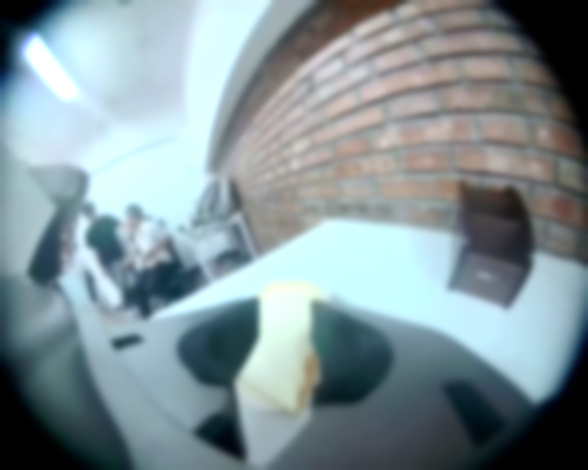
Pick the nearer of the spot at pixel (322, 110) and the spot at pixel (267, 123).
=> The spot at pixel (322, 110)
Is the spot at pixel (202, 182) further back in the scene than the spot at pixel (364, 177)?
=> Yes
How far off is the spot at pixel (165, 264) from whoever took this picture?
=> 116.7 centimeters
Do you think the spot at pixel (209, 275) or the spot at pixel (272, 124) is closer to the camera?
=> The spot at pixel (272, 124)
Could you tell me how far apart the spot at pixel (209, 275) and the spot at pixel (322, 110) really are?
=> 144.1 centimeters
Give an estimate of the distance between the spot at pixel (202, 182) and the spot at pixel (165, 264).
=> 125.8 centimeters
